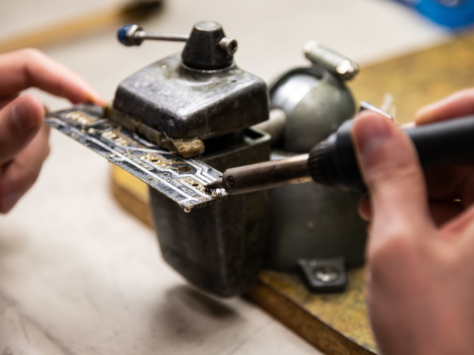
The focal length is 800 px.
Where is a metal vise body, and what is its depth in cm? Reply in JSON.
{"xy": [211, 134], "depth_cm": 41.2}
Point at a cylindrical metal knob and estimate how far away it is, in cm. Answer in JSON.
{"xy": [330, 60], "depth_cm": 48.0}
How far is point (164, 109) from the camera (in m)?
0.409
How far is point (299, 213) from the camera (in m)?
0.470
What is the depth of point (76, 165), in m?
0.629
